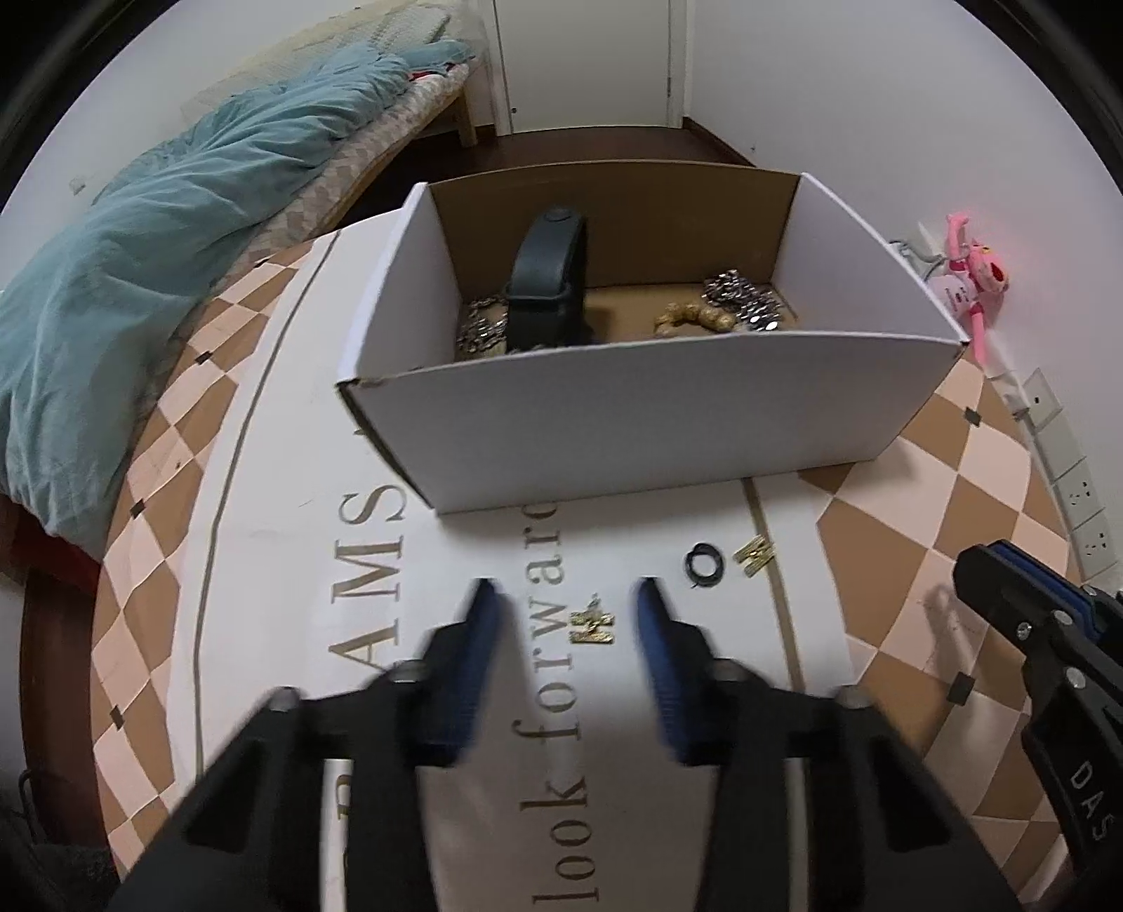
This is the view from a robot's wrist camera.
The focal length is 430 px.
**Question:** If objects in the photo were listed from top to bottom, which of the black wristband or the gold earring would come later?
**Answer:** the gold earring

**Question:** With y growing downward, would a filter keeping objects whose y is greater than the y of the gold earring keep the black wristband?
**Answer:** no

